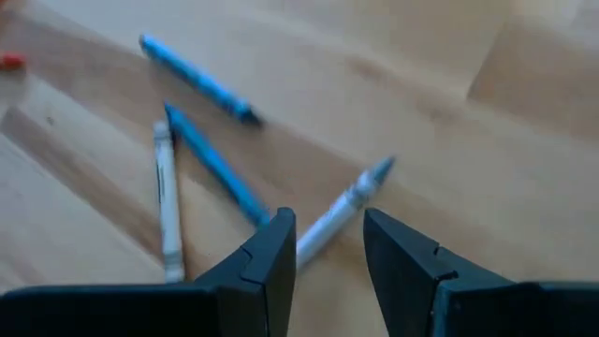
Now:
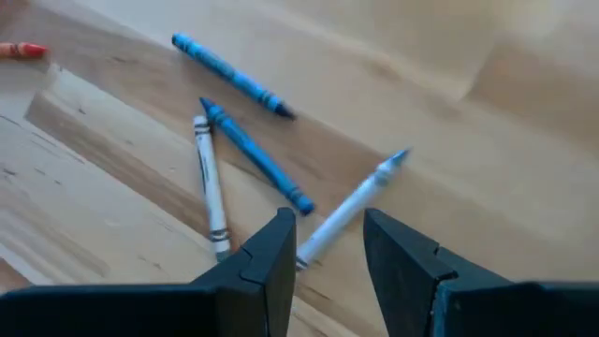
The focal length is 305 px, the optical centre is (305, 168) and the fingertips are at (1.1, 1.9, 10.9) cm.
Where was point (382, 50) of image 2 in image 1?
[368, 48]
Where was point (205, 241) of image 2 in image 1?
[156, 265]
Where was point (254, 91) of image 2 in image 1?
[219, 95]
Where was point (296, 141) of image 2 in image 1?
[264, 151]
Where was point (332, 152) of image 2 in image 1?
[304, 162]
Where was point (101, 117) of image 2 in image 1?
[68, 128]
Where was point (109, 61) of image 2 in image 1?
[81, 69]
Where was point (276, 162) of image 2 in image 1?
[238, 174]
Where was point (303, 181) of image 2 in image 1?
[267, 196]
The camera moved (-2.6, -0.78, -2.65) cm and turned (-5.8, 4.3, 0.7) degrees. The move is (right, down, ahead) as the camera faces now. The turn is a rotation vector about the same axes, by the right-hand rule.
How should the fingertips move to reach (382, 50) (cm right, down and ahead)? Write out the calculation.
Match in image 1: (368, 48)
Lens distortion: small
Corrected for the turn = (368, 48) rotated by (5.8, -4.3, -0.7) degrees = (345, 12)
Shift in y = 12 - 50 = -38 px
Pixels from centre = 12 - 168 = -156 px
Depth = (focal length * move down - pixels from centre * move ahead) / shift = (305 * (-0.78) - (-156) * (-2.65)) / (-38) = (-237.9 - 413.4) / (-38) = -651.3 / (-38) = 17.1 cm
Right of the camera = (x - centre x) * depth / focal length = (382 - 305) * 17.1 / 305 = 4.3 cm
Down from the camera = (y - centre y) * depth / focal length = (50 - 168) * 17.1 / 305 = -6.6 cm
Offset = (right, down, depth) - fingertips = (4.3, -6.6, 17.1) - (1.1, 1.9, 10.9) = (3.2, -8.5, 6.2) cm
Between the fingers? no
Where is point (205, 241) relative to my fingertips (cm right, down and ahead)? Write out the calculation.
Match in image 1: (156, 265)
Lens distortion: small
Corrected for the turn = (156, 265) rotated by (5.8, -4.3, -0.7) degrees = (132, 237)
Shift in x = 132 - 205 = -73 px
Pixels from centre = 132 - 305 = -173 px
Depth = (focal length * move right - pixels from centre * move ahead) / shift = (305 * (-2.6) - (-173) * (-2.65)) / (-73) = (-793 - 458.45) / (-73) = -1251.45 / (-73) = 17.1 cm
Right of the camera = (x - centre x) * depth / focal length = (205 - 305) * 17.1 / 305 = -5.6 cm
Down from the camera = (y - centre y) * depth / focal length = (241 - 168) * 17.1 / 305 = 4.1 cm
Offset = (right, down, depth) - fingertips = (-5.6, 4.1, 17.1) - (1.1, 1.9, 10.9) = (-6.7, 2.2, 6.2) cm
Between the fingers? no
